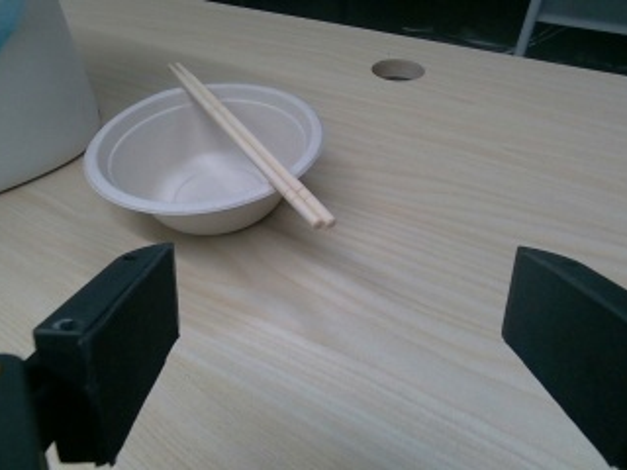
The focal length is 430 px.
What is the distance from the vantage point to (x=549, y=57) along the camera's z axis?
192.4cm

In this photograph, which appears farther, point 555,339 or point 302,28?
point 302,28

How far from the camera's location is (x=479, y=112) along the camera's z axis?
0.35 m

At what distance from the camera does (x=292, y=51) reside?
44.2 centimetres

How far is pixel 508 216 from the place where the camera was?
0.849 feet

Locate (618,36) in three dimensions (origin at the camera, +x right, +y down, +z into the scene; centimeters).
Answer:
(126.3, -82.6, 179.8)

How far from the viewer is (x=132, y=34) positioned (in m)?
0.49

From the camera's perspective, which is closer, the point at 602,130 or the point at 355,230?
the point at 355,230

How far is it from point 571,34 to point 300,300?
2.21m

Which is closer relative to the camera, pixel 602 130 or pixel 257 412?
pixel 257 412

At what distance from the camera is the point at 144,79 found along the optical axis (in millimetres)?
398

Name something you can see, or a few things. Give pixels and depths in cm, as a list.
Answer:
- bowl (204, 155): 29.2 cm

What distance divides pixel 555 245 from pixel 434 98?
0.577ft

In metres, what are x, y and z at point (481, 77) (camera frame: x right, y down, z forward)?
(0.153, -0.145, 0.394)

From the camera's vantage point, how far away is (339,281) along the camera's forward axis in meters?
0.22

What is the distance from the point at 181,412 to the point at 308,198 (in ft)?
0.34

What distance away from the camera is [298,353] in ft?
0.63

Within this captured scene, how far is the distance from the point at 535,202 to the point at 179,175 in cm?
22.9
